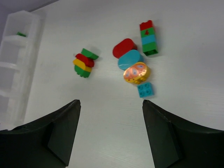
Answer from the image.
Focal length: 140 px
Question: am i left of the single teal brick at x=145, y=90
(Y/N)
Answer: Y

